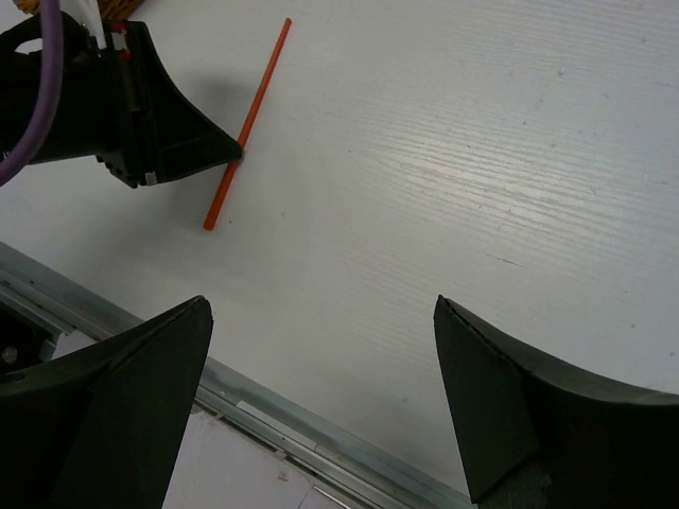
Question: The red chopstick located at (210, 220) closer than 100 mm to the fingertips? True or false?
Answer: False

